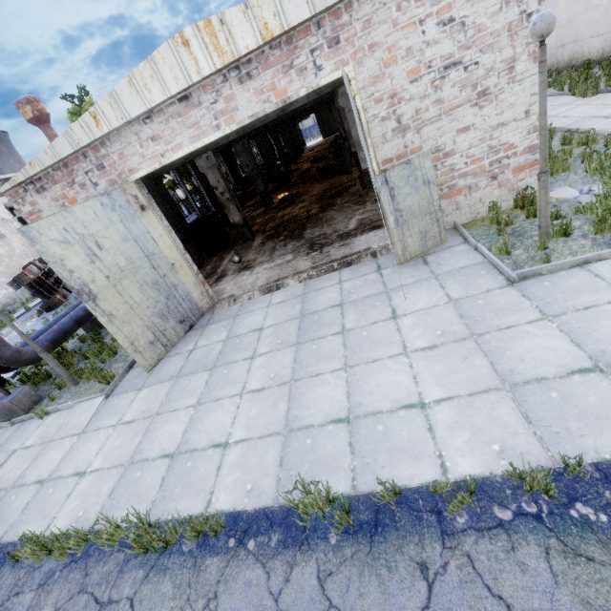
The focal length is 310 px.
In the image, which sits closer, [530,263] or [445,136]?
[530,263]

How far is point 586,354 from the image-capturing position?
3695 mm

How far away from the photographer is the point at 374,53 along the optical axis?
19.7 feet

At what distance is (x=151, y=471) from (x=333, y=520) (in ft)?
11.0

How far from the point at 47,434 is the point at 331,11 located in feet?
35.5

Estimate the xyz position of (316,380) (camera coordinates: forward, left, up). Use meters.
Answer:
(5.14, -0.18, -1.26)

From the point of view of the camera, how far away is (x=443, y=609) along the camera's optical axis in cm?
245

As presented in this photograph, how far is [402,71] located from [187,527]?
840 centimetres

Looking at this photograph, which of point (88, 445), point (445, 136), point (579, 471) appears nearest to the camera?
point (579, 471)

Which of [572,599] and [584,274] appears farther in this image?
[584,274]

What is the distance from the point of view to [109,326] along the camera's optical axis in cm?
677

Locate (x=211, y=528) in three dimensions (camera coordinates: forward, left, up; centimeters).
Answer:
(375, 116, -274)

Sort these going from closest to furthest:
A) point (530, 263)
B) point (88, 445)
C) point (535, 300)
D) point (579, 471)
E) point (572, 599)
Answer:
point (572, 599) < point (579, 471) < point (535, 300) < point (530, 263) < point (88, 445)

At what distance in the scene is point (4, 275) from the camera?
26156mm

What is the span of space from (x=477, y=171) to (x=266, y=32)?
525cm

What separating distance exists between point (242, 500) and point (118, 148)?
25.9ft

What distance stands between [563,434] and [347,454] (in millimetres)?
2288

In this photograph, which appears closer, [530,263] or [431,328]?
[431,328]

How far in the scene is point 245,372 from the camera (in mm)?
6094

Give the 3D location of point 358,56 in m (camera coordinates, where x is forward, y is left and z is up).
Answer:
(6.03, -1.05, 4.91)

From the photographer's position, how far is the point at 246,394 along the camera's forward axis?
18.2ft

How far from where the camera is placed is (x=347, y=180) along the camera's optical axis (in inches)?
649

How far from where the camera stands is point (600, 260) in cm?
482
